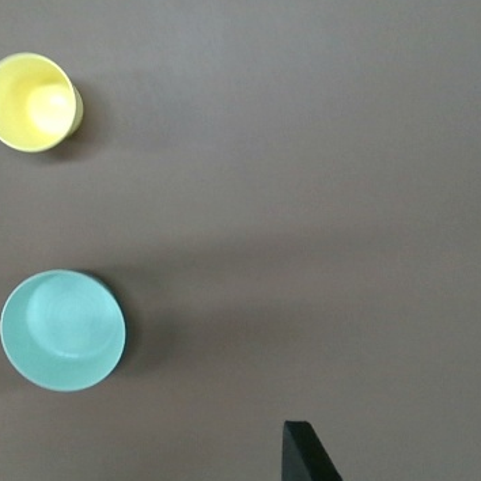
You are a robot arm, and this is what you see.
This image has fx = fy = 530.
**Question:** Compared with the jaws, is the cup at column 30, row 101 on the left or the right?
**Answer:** left

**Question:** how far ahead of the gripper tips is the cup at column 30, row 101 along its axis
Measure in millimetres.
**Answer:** 353

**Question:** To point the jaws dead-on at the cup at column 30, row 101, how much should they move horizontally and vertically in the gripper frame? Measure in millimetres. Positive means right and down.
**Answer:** -117, -155

